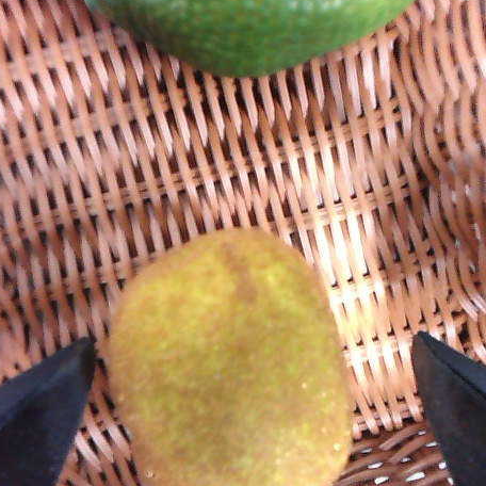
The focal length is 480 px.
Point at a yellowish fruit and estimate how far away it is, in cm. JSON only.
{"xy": [231, 360], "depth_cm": 9.9}
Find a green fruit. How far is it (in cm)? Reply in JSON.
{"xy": [253, 12], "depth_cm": 10.3}
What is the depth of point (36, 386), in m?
0.096
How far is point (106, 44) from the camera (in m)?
0.142
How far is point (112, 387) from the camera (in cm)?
11.2
